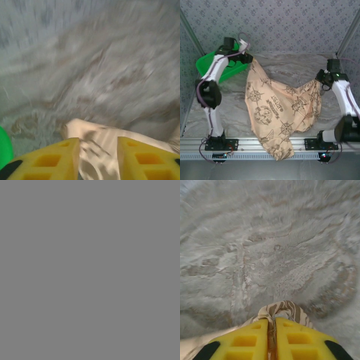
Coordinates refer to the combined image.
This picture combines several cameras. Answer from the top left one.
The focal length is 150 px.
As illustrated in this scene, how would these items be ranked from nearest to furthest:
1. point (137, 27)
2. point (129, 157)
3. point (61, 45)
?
1. point (129, 157)
2. point (61, 45)
3. point (137, 27)

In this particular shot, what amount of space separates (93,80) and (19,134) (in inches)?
7.40

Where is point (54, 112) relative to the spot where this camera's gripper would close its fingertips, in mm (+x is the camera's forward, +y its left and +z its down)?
(204, 76, 9)

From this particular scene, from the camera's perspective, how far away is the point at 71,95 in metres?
0.32

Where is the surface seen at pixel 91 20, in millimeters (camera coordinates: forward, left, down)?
(441, -5, -208)

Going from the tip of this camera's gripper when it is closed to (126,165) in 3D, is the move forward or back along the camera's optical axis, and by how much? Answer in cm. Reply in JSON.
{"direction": "back", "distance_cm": 2.6}

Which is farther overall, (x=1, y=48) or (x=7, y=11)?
(x=1, y=48)

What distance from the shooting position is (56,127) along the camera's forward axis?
0.28 meters

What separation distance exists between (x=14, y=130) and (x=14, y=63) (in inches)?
5.76

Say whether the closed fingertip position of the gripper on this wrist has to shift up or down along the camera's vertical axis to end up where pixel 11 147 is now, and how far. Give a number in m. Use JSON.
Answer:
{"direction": "down", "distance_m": 0.033}

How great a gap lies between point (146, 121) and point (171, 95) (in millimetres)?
115

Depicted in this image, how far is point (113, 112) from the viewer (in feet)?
1.06

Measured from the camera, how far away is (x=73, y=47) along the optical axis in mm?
381

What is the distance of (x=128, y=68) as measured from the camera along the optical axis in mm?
389

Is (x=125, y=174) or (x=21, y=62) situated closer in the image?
(x=125, y=174)

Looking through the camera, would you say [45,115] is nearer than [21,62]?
Yes

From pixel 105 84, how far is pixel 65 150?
0.28m

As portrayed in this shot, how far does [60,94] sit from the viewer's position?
0.32 metres

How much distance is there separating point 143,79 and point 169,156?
0.34 m

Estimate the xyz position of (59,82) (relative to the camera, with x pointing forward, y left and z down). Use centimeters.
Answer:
(32.8, 6.6, -1.5)

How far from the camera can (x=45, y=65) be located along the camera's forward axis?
340mm

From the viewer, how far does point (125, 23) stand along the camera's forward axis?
1.546ft

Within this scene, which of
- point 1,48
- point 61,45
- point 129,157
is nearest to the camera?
point 129,157

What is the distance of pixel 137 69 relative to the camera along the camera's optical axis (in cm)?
39.3

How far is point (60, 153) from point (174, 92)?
39.8cm

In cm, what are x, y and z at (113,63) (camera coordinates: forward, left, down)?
(38.6, -6.2, -7.1)

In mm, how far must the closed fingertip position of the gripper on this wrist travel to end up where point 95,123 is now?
215
